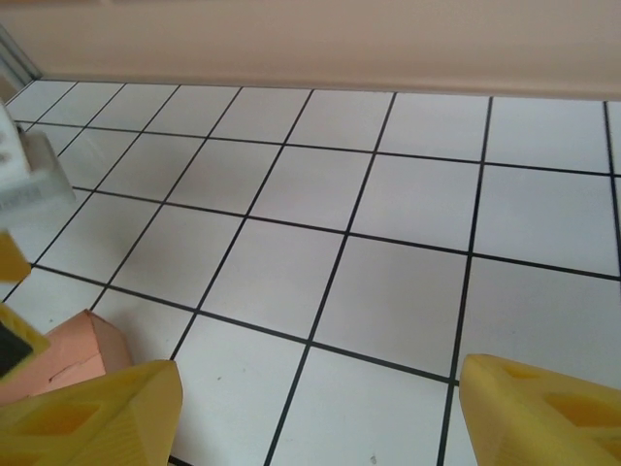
> Estimate the distance that separates the spot at (535, 162) and the spot at (260, 330). [millimeters]
276 mm.
> Estimate the distance that separates the spot at (50, 254) and the spot at (398, 388). [millimeters]
358 mm.
> Estimate the distance that separates the spot at (396, 389) and the spot at (57, 361). [millimeters]
255 mm.
